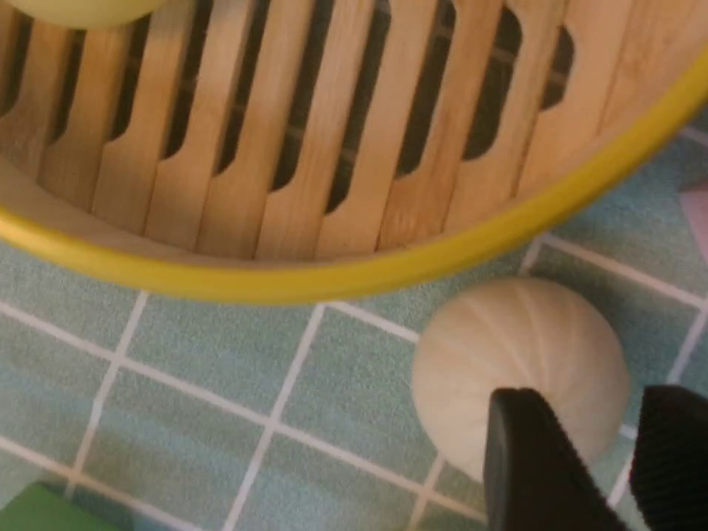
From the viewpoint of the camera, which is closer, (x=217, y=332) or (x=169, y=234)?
(x=169, y=234)

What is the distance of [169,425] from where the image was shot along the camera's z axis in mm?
193

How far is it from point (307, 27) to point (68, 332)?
0.110 meters

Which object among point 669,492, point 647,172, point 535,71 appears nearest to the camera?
point 669,492

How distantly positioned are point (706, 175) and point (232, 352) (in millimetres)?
137

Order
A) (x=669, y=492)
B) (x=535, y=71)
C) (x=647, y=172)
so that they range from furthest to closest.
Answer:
1. (x=647, y=172)
2. (x=535, y=71)
3. (x=669, y=492)

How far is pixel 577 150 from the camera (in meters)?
0.155

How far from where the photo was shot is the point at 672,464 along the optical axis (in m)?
0.108

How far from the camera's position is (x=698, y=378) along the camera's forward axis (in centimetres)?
18.6

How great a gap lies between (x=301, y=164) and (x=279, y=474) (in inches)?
3.61

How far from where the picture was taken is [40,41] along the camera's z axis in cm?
16.0

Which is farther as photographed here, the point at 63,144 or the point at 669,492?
the point at 63,144

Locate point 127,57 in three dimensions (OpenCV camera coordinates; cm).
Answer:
(-5.6, -5.1, 16.3)

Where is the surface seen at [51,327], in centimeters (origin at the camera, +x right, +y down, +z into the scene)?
(-8.9, 1.8, 19.3)

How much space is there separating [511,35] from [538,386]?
0.277ft

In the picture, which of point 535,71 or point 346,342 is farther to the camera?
point 346,342

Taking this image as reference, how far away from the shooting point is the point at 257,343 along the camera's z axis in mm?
191

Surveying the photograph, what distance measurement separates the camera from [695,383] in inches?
7.34

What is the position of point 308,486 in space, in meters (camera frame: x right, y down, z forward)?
(-0.013, 0.064, 0.193)

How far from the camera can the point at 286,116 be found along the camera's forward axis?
16.1 centimetres

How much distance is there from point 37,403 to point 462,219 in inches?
5.31

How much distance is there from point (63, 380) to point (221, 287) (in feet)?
0.318

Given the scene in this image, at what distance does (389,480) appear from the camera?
192 mm
